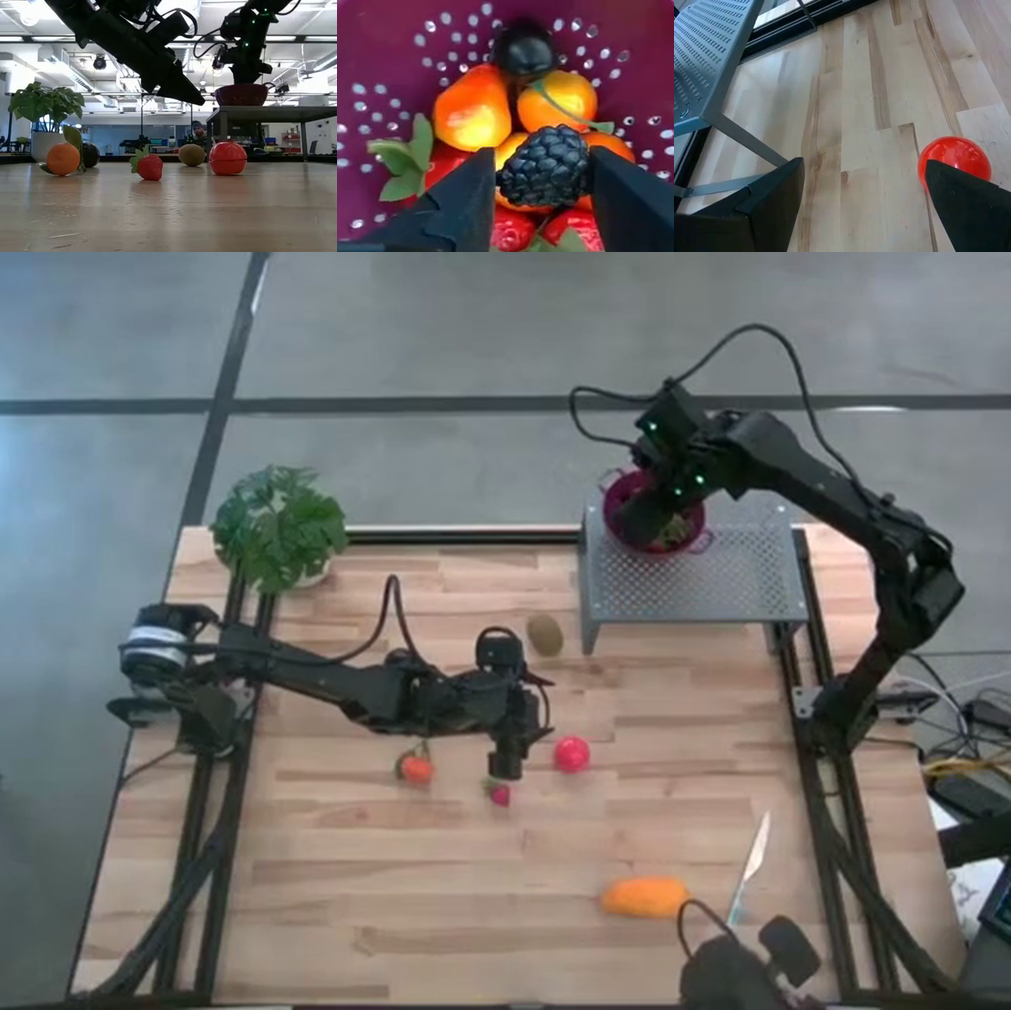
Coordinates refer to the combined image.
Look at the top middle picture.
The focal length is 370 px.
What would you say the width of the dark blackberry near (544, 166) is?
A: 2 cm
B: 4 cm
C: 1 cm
A
